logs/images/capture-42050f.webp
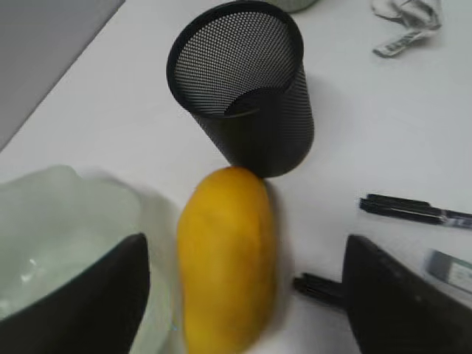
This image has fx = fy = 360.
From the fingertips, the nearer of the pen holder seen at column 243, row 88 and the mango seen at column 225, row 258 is the mango.
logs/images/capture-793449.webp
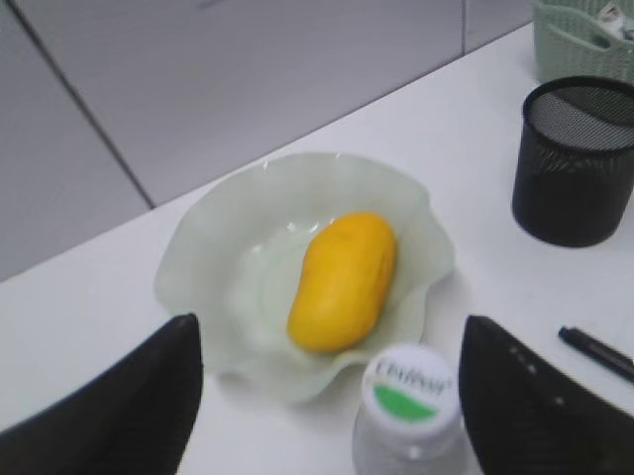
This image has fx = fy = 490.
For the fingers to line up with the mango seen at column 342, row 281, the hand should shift 1.3 cm to the right.
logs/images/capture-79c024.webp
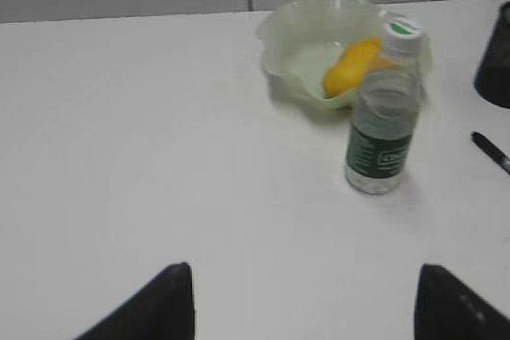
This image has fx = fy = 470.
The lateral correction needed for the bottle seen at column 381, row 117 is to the right.
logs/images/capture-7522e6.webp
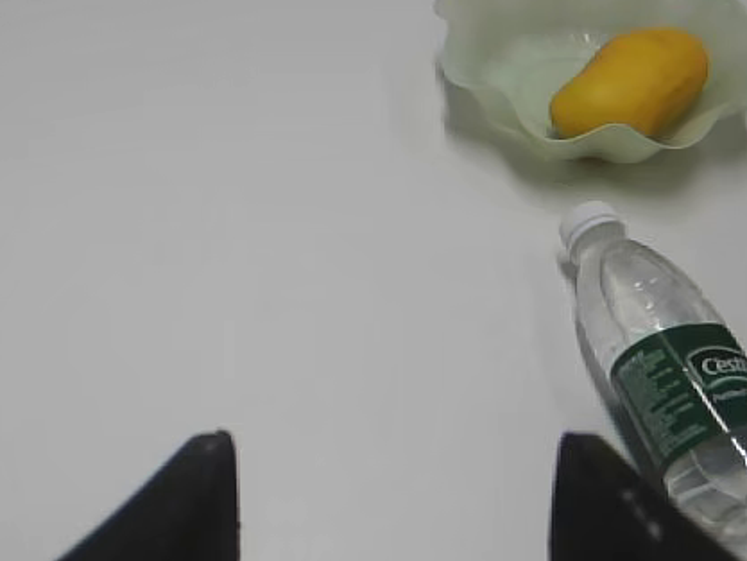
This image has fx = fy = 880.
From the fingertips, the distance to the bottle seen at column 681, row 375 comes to 28.6 cm.
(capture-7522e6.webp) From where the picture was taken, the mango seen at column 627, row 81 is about 51.7 cm away.
